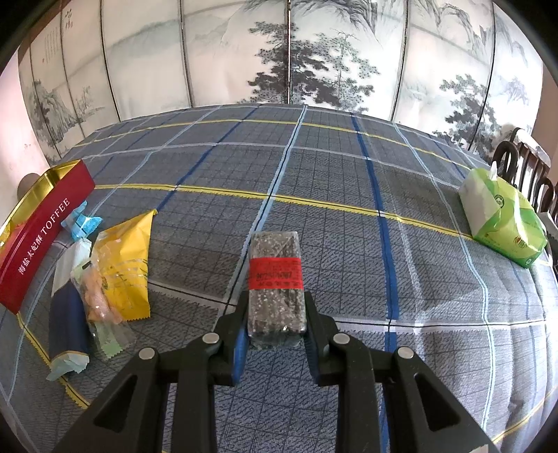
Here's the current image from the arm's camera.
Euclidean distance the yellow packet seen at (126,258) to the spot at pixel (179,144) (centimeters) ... 24
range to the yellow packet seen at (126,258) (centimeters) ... 13
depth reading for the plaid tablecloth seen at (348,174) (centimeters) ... 22
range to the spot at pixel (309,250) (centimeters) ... 15
